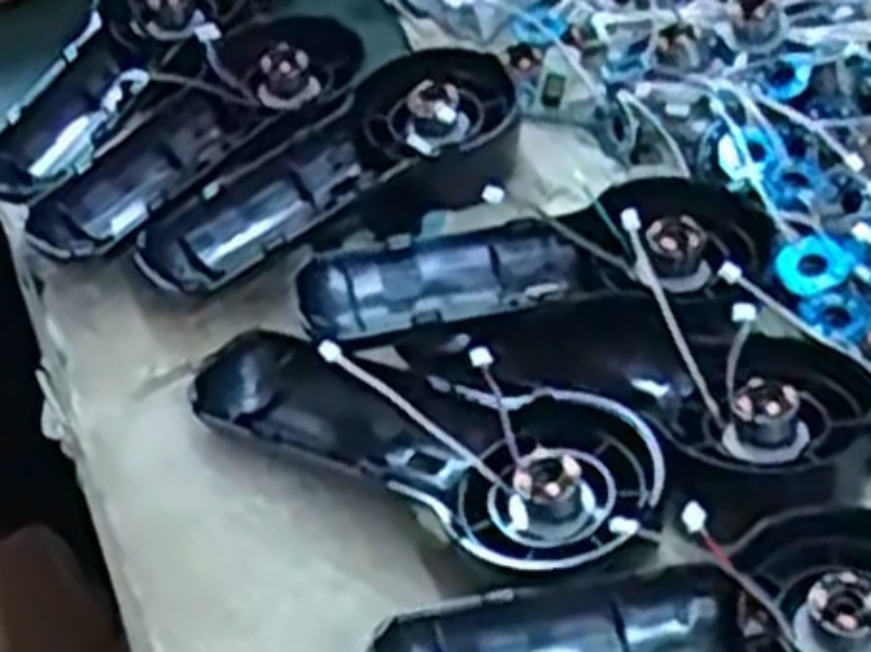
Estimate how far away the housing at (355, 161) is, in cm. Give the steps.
Endpoints: (138, 238), (517, 108)
Real size ≈ 14.2 cm
Size in the image = sqrt((517 - 138)^2 + (238 - 108)^2) = 401 px
Focal length ≈ 1470 px
Depth = focal length * real size / size in the image = 1470 * 14.2 / 401 = 52.1 cm
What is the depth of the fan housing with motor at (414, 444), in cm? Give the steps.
Endpoints: (191, 405), (665, 498)
Real size ≈ 14.3 cm
Size in the image = sqrt((665 - 191)^2 + (498 - 405)^2) = 483 px
Depth = focal length * real size / size in the image = 1470 * 14.3 / 483 = 43.5 cm
